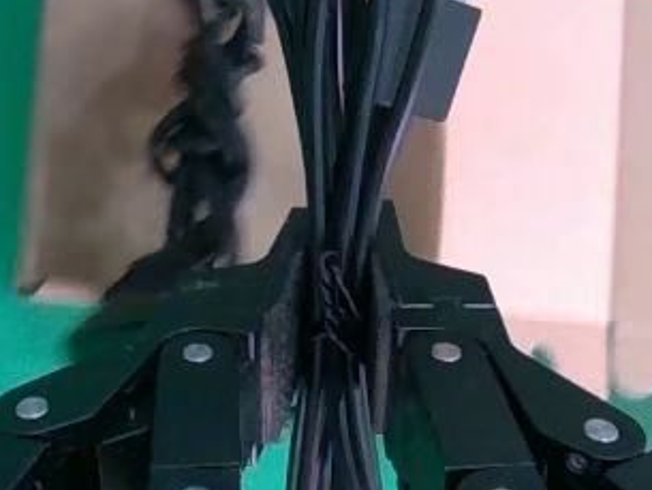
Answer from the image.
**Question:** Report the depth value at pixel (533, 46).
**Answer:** ~20.8 inches.

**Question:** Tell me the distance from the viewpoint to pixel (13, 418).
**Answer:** ~4.0 inches.

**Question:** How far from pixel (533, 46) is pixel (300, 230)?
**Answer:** ~16.2 inches.

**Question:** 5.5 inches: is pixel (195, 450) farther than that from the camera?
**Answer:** No.

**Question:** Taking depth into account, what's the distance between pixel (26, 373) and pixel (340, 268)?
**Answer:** ~11.0 inches.

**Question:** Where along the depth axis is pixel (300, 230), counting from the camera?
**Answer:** ~5.9 inches.

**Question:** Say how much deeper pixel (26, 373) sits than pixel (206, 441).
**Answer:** ~11.5 inches.

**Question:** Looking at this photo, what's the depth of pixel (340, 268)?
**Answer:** ~5.7 inches.

